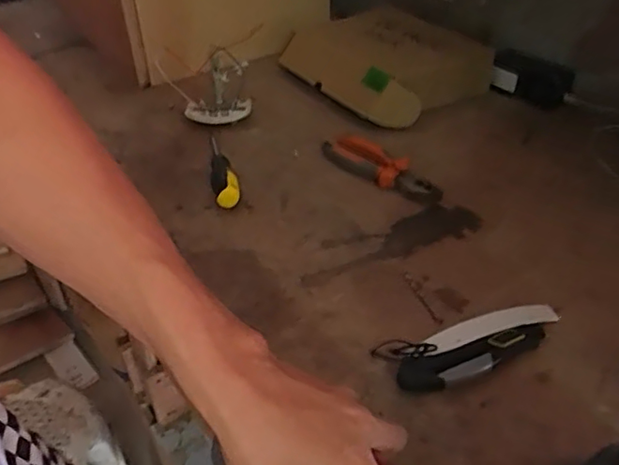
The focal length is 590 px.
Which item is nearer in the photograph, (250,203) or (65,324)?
(250,203)

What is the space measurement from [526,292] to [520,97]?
0.474m

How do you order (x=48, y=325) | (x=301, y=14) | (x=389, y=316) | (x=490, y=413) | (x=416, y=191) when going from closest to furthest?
(x=490, y=413) < (x=389, y=316) < (x=416, y=191) < (x=301, y=14) < (x=48, y=325)

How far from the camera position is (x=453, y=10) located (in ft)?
3.539

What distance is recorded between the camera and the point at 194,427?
1.101m

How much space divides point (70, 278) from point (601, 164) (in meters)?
0.723

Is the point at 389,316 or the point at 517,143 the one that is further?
the point at 517,143

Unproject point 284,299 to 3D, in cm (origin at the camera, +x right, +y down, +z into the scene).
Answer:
(-2.5, 6.7, 59.0)

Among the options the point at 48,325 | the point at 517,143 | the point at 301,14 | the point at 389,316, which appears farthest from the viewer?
the point at 48,325

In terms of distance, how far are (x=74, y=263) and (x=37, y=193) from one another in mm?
40

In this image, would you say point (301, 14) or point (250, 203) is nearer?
point (250, 203)

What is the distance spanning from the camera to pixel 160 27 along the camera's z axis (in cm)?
91.5

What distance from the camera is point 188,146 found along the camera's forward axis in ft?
2.708

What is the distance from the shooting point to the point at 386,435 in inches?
15.27

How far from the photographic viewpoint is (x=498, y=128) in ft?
2.935

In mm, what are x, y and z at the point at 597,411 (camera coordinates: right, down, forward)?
(238, 148, 486)

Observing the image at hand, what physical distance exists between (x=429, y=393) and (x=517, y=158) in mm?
453

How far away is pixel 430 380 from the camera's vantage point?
1.598 feet

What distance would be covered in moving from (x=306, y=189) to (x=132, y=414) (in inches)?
37.40

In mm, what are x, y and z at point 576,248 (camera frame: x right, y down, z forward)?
(298, 18, 656)

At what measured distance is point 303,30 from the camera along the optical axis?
114.5 centimetres

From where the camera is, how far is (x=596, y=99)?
0.919 metres

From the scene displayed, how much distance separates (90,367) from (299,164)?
1.040m
